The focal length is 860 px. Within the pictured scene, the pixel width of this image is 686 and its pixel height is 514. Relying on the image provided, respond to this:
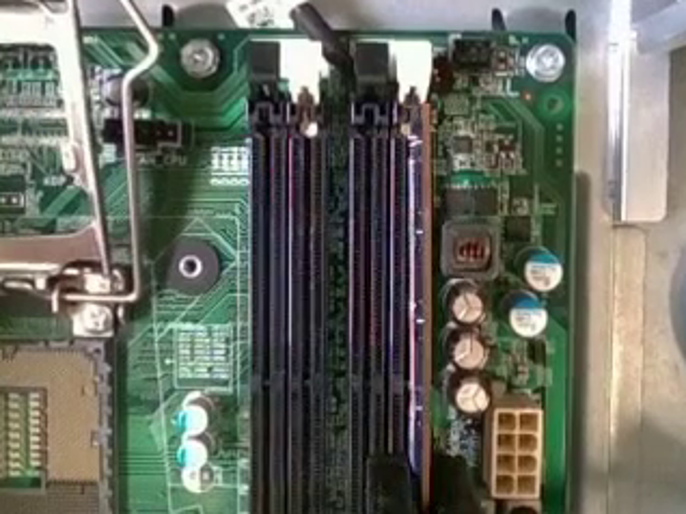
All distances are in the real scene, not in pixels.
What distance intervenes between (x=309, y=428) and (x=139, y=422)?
0.04 meters

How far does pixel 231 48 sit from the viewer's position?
0.18 metres

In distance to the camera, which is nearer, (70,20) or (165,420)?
(70,20)

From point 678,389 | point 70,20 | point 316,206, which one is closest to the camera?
point 70,20

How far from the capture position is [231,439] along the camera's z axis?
18.4 cm

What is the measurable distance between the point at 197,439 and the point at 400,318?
5.1 centimetres

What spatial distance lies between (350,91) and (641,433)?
103 millimetres

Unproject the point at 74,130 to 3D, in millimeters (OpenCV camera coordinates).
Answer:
(-51, -24, 162)

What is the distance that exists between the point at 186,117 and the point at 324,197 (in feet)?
0.11

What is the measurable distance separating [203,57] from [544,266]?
8.2cm

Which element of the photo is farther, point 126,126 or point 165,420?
point 165,420

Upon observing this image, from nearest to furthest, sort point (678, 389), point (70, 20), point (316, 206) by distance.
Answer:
point (70, 20)
point (316, 206)
point (678, 389)

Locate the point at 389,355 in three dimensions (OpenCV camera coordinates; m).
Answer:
(0.009, 0.019, 0.169)

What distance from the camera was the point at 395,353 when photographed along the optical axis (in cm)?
16.9

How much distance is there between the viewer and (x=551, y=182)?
0.588 feet

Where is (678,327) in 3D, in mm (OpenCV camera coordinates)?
(77, 16, 194)

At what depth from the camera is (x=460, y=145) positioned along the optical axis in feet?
0.58

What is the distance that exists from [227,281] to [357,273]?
2.8 centimetres

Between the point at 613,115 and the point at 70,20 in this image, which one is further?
the point at 613,115

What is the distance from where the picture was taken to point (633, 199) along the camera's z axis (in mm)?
184

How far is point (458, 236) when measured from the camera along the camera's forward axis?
0.17m

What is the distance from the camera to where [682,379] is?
0.20 meters

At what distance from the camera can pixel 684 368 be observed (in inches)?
7.68
